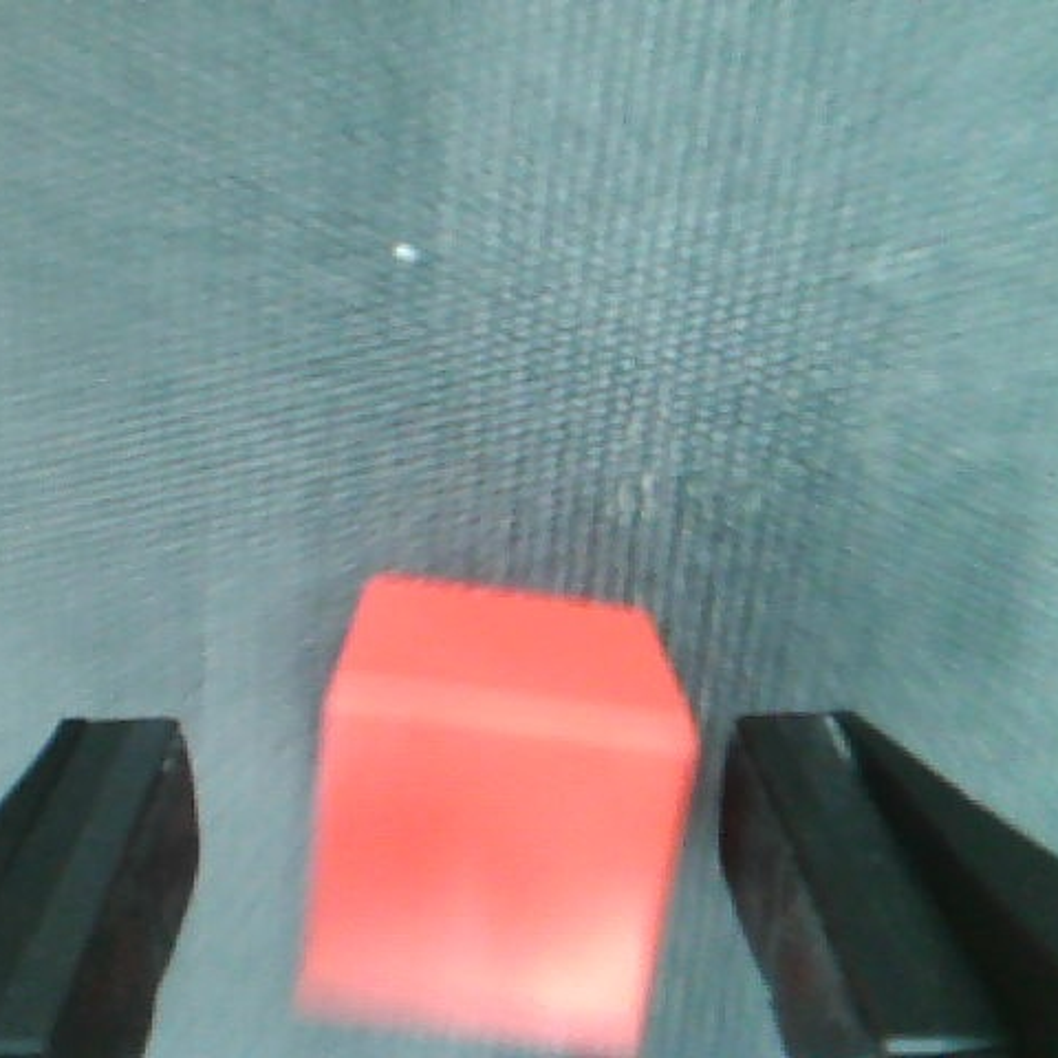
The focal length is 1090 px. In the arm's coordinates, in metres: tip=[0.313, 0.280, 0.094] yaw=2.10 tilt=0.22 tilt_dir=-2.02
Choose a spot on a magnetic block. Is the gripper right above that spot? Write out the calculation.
Magnetic block: pixel (499, 838)
Where the gripper would land: (446, 764)
Error right in the picture ~ 0.007 m
Error up in the picture ~ 0.002 m
Picture right, in the arm's axes = (cos(yaw), sin(yaw)) = (cos(2.10), sin(2.10)) = (-0.505, 0.863)
Picture up, in the arm's axes = (-sin(yaw), cos(yaw)) = (-0.863, -0.505)
Move = error right * picture right + error up * picture up = 0.007 * (-0.505, 0.863) + 0.002 * (-0.863, -0.505) = (-0.005, 0.005) m
Target = tip + move = (0.313, 0.280) + (-0.005, 0.005) = (0.308, 0.285) m
Length of the move = sqrt((-0.005)**2 + 0.005**2) = 0.007 m
Lined up (within 0.02 m)? 0.007 < 0.02, so yes
